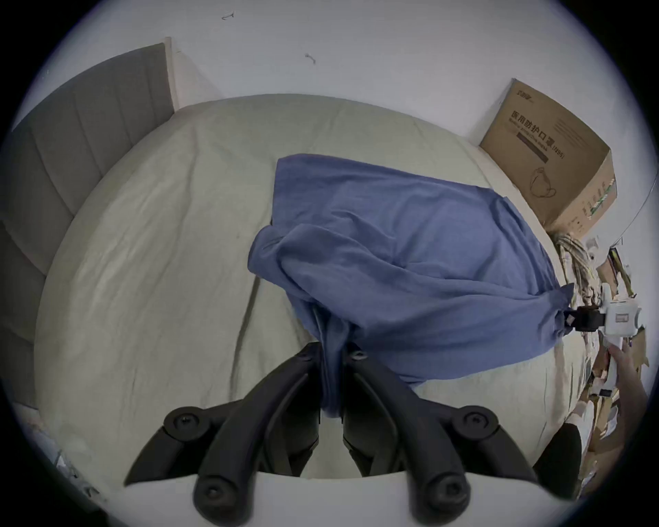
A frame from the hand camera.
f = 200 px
> Is the point at (252,343) nearer the camera than the point at (388,132), or is it the reverse? Reply in plain English.
Weighing the point at (252,343) against the point at (388,132) for camera distance, the nearer is the point at (252,343).
> What's the distance to the point at (256,289) from the camera position? Reply in plain English.
As far as I can tell, the point at (256,289) is 0.175 m from the camera.
> Depth ordering question: the point at (204,402) in front of the point at (420,235) relative to the camera? Write 1 for yes and 0 for no.
1
